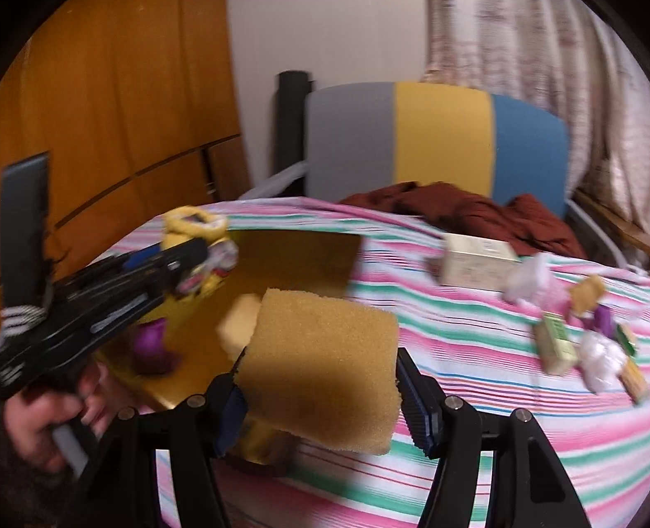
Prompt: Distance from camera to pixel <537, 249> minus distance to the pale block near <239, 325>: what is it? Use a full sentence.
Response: From the camera, pixel <537, 249> is more distant than the pale block near <239, 325> by 13.3 centimeters.

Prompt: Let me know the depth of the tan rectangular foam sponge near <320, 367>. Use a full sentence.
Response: Along the camera's viewing axis, the tan rectangular foam sponge near <320, 367> is 8.8 centimeters out.

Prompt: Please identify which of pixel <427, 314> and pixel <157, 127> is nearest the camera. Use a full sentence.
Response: Comparing pixel <427, 314> and pixel <157, 127>, the smaller distance from the camera belongs to pixel <427, 314>.

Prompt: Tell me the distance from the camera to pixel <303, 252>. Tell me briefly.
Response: The camera sees pixel <303, 252> at a depth of 36.7 centimeters.

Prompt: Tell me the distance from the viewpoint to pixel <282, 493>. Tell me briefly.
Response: The distance from the camera to pixel <282, 493> is 12.8 centimeters.

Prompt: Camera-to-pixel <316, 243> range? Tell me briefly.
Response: The picture puts pixel <316, 243> at a depth of 35.2 centimeters.

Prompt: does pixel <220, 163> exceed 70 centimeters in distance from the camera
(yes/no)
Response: yes

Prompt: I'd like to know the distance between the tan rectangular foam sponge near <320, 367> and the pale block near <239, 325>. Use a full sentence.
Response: The segment joining the tan rectangular foam sponge near <320, 367> and the pale block near <239, 325> has a length of 14.1 centimeters.

